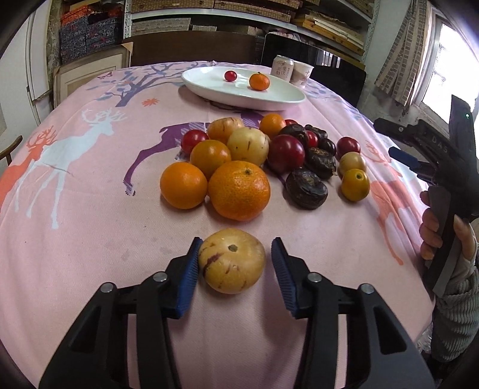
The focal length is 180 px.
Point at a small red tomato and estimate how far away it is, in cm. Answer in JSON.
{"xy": [193, 137], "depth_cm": 17.4}
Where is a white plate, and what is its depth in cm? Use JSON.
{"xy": [207, 81], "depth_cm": 34.8}
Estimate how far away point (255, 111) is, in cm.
28.7
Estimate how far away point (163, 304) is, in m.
0.062
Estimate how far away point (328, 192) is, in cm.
18.8
